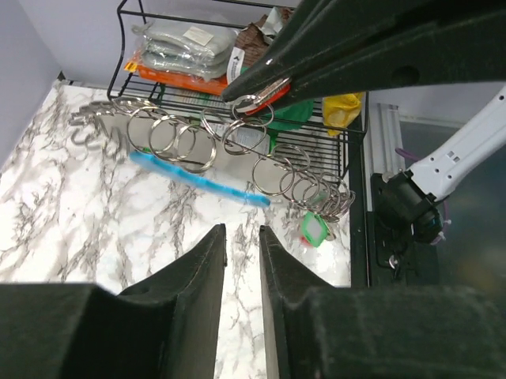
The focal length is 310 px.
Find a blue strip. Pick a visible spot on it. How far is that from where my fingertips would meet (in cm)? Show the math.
Where the fingertips would meet: at (241, 232), depth ~ 14.9 cm
Blue strip: at (148, 161), depth ~ 64.5 cm
Ahead = object depth - fingertip depth = 64.5 - 14.9 = 49.6 cm
Right of the fingertips ~ -21.7 cm
Down from the fingertips ~ -8.5 cm
Distance = sqrt(ahead**2 + right**2 + down**2) = sqrt(49.6**2 + (-21.7)**2 + (-8.5)**2) = 54.8 cm
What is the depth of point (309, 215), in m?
0.598
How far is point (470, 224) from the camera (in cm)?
61.1
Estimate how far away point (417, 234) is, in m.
0.579
